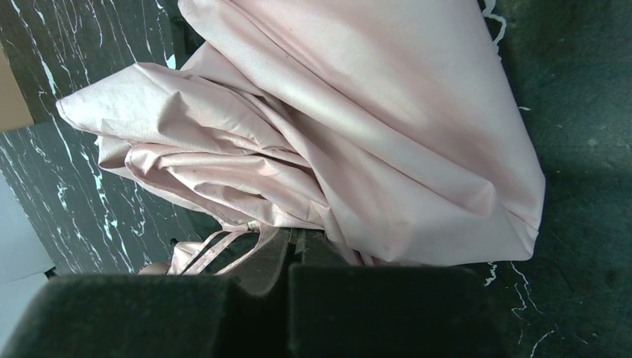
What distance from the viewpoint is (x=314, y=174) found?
0.120 metres

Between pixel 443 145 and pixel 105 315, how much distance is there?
0.097 meters

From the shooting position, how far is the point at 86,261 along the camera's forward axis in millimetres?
457

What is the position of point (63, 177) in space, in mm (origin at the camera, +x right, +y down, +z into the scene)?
(-282, -6, 356)

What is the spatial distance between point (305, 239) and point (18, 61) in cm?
34.9

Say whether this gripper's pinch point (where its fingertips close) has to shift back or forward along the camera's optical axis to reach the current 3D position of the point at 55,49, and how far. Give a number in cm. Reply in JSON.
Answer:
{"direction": "forward", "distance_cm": 9.2}

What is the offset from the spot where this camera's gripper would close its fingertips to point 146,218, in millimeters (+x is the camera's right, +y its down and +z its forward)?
(-137, 13, 124)

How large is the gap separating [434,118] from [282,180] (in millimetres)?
57

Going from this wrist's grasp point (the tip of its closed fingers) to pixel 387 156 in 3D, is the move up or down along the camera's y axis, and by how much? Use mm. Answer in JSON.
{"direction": "up", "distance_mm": 26}

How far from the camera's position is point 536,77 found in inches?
3.45

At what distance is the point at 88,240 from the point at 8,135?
0.170 meters

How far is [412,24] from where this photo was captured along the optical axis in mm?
94

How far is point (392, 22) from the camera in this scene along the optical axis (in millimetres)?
96

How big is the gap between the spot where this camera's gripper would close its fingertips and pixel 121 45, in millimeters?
153

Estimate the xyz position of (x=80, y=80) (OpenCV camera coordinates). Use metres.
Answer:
(-0.176, -0.076, 0.239)

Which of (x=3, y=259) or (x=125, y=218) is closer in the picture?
(x=125, y=218)

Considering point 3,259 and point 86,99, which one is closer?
point 86,99

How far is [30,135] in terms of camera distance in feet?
1.189

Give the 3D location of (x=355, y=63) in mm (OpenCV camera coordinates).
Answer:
(12, -38, 102)

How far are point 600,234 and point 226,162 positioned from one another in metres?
0.124

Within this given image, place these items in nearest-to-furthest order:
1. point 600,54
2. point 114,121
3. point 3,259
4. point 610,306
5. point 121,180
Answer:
point 600,54 → point 610,306 → point 114,121 → point 121,180 → point 3,259

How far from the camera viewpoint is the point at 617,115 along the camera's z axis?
82 mm

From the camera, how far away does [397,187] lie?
0.354 ft

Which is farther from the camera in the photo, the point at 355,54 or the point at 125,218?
the point at 125,218

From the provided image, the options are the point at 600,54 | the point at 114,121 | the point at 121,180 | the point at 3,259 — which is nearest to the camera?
the point at 600,54

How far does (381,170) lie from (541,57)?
54 millimetres

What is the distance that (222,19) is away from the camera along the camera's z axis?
0.112 m
